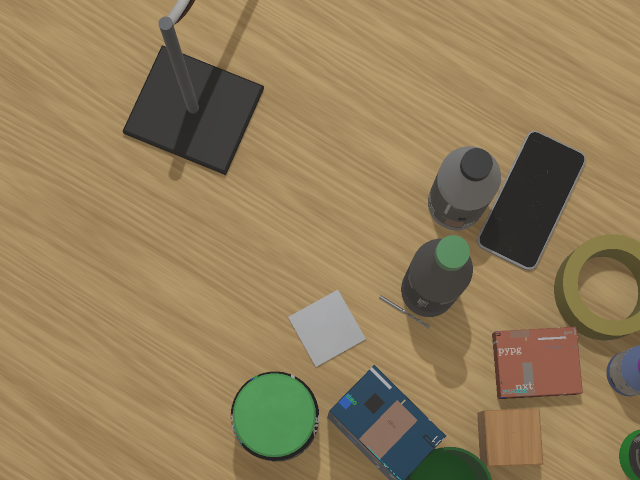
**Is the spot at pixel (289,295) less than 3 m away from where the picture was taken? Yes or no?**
Yes.

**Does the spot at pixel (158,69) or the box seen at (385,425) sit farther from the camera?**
The spot at pixel (158,69).

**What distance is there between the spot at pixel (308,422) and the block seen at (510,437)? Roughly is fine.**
About 0.2 m.

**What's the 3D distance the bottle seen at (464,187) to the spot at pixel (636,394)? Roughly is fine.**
About 0.3 m.

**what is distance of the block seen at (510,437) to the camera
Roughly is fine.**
About 1.2 m.

